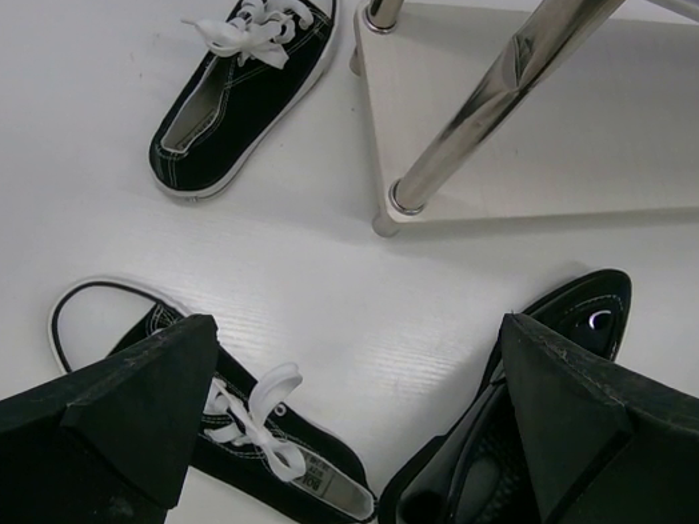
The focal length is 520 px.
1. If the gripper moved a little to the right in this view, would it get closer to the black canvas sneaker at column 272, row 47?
no
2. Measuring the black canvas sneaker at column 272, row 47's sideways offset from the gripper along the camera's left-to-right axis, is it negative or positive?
negative
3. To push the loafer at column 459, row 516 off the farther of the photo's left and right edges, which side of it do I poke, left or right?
right
